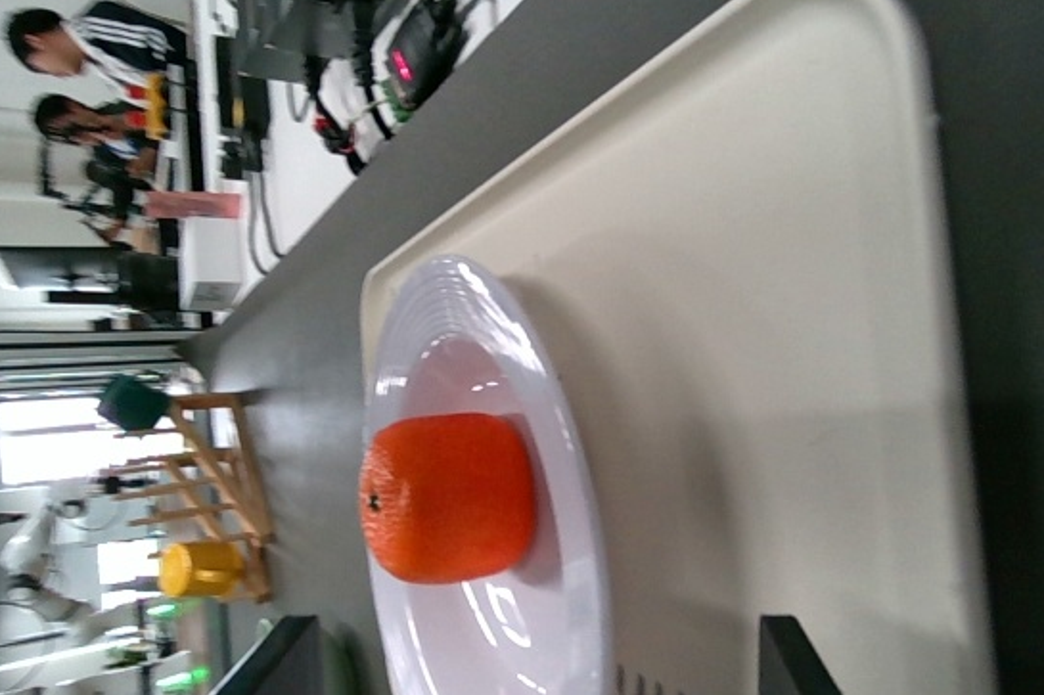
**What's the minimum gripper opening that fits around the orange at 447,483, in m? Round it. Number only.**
0.07

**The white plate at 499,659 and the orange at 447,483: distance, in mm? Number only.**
113

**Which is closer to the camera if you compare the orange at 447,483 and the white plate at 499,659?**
orange

